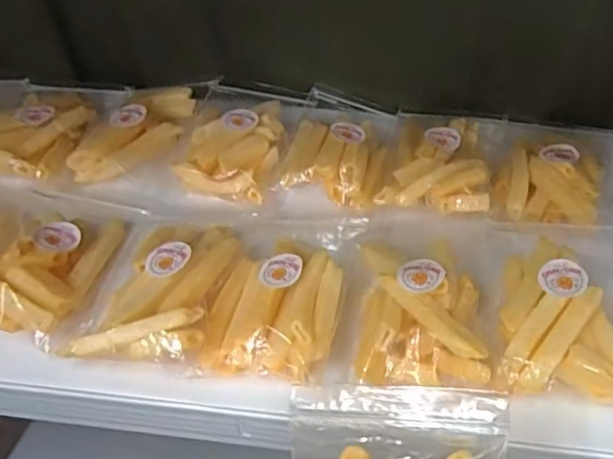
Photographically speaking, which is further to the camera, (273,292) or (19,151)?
(19,151)

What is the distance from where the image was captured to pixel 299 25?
0.521 metres

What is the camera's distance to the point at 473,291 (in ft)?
1.138

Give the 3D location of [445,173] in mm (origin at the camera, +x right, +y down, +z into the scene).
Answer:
(104, -42, 400)

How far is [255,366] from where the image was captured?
1.114ft

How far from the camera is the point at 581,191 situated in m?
0.385

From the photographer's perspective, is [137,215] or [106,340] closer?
[106,340]

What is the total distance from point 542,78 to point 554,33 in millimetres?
38

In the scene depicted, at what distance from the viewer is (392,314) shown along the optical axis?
33.3 centimetres

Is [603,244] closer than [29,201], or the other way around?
[603,244]

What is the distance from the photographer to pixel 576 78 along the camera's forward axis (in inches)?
17.54

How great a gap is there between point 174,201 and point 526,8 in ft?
1.095

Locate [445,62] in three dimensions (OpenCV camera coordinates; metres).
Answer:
(0.128, -0.153, 0.489)

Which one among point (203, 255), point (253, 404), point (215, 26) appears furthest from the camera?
point (215, 26)

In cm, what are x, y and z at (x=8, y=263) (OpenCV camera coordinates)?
(-18.4, 2.1, 37.9)

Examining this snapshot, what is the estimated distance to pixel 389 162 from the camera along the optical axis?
17.42 inches

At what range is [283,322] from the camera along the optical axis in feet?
1.136

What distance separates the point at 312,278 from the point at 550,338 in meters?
0.152

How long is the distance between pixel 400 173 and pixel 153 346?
0.209 m

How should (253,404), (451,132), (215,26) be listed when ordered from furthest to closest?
(215,26), (451,132), (253,404)

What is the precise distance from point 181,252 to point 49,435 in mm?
601

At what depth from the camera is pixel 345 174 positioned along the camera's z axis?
420 millimetres

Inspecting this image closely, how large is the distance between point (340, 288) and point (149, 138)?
0.232m
